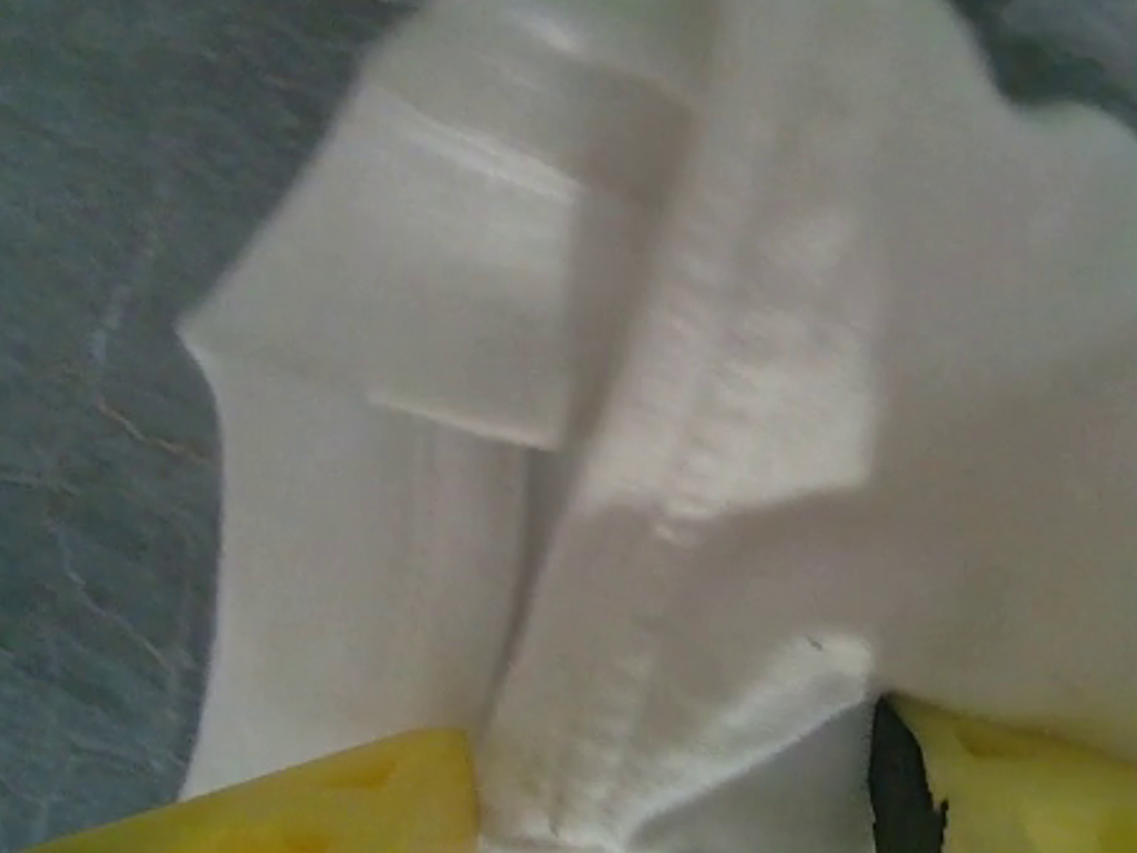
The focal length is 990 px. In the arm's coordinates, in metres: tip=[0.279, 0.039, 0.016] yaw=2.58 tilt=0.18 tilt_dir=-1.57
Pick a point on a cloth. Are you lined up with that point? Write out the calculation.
Cloth: at (705, 378)
Where the gripper would land: (669, 748)
Error right in the picture ≈ 0.003 m
Error up in the picture ≈ 0.038 m
Picture right, in the arm's axes = (cos(yaw), sin(yaw)) = (cos(2.58), sin(2.58)) = (-0.846, 0.533)
Picture up, in the arm's axes = (-sin(yaw), cos(yaw)) = (-0.533, -0.846)
Move = error right × picture right + error up × picture up = 0.003 × (-0.846, 0.533) + 0.038 × (-0.533, -0.846) = (-0.023, -0.031) m
New position = tip + move = (0.279, 0.039) + (-0.023, -0.031) = (0.256, 0.008) m
Distance to move = √((-0.023)² + (-0.031)²) = 0.039 m
Lined up (within 0.02 m)? 0.039 ≥ 0.02, so no
